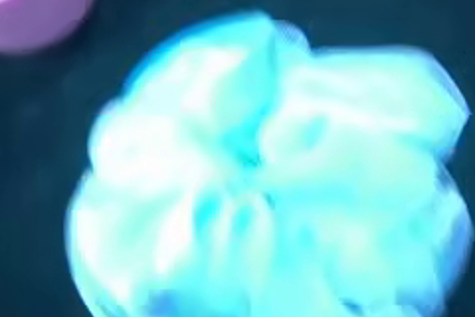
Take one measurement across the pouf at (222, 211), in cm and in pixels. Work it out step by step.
Actual size ≈ 12.9 cm
Edge pixels: (81, 178), (466, 269)
Size in pixels = √((466 - 81)² + (269 - 178)²) = 396 px
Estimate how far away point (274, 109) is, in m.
0.203
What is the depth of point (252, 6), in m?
0.325
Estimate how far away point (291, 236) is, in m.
0.184
